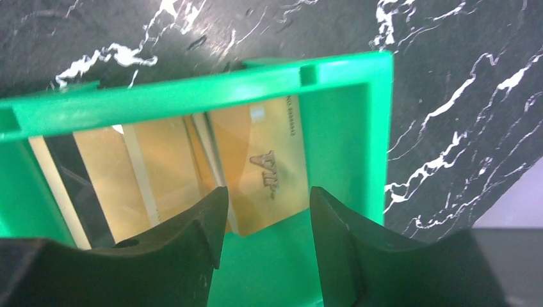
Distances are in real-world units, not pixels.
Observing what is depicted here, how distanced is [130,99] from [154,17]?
0.284 feet

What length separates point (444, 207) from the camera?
26.6cm

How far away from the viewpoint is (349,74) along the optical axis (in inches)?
3.78

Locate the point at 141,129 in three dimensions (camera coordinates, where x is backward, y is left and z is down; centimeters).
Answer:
(-14.5, 6.8, -1.4)

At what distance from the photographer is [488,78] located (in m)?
0.23

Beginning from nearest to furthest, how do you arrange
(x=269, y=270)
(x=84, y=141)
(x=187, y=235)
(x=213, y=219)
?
(x=187, y=235)
(x=213, y=219)
(x=84, y=141)
(x=269, y=270)

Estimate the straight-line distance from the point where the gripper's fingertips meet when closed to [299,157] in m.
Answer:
0.04

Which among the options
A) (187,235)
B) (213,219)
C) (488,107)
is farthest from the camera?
(488,107)

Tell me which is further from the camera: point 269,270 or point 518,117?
point 518,117

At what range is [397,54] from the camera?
19.4 cm

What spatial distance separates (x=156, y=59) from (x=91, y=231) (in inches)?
4.40

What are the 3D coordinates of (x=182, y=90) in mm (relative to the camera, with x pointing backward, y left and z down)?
(-83, 27, -20)

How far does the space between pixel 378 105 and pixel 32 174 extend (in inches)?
6.57

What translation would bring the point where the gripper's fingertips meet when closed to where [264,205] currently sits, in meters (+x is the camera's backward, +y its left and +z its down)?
(-0.029, -0.003, 0.014)

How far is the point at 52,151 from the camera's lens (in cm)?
14.8

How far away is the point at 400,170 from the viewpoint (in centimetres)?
23.2

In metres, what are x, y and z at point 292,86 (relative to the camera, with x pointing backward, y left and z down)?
(-0.093, -0.007, -0.023)

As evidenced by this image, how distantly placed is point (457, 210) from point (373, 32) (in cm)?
20.3

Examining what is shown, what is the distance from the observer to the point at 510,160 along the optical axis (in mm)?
274

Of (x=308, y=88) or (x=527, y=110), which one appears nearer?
(x=308, y=88)

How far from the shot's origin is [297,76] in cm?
9.2

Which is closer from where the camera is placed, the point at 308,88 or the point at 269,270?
the point at 308,88

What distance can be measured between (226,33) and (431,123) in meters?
0.17

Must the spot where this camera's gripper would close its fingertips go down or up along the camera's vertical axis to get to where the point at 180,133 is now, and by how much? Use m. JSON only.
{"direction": "up", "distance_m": 0.030}

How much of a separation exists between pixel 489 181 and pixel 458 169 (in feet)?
0.17

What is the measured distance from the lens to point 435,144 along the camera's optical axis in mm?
234

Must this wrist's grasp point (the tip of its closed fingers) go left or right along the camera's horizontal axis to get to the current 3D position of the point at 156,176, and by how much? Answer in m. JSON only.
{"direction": "left", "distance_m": 0.057}
